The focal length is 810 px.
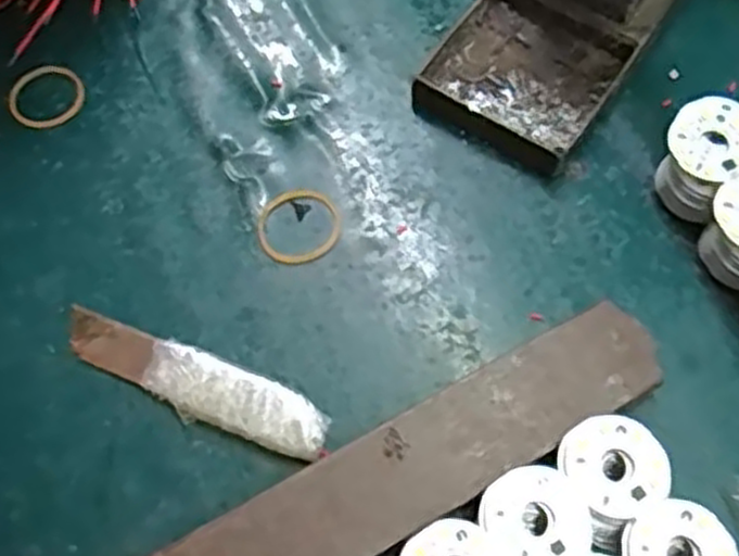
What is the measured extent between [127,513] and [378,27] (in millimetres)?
224

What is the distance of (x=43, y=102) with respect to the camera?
0.339m

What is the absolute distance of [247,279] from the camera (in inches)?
12.16

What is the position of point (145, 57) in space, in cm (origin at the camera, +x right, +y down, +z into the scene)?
(-9.7, -9.6, 34.8)

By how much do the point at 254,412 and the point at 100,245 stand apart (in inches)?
3.67

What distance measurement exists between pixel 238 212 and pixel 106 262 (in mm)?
54

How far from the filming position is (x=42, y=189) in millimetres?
324

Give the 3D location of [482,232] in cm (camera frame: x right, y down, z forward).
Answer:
(4.3, -1.7, 31.6)

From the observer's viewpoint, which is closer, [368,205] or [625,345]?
[625,345]

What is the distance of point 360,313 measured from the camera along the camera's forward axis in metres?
0.303

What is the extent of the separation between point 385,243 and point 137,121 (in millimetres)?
119

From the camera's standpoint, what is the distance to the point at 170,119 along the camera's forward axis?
0.337 metres

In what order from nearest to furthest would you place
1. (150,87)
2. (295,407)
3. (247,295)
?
(295,407), (247,295), (150,87)

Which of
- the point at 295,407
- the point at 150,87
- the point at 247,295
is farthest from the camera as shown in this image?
the point at 150,87

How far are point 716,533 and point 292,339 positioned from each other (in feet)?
0.498

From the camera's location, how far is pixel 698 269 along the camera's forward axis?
1.016 ft

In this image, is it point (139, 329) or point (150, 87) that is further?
point (150, 87)

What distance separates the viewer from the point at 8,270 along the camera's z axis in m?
0.308

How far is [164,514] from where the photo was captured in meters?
0.275

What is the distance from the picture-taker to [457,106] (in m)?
0.330

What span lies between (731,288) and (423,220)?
11.5cm

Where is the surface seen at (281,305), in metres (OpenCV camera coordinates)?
(-0.033, 0.010, 0.305)
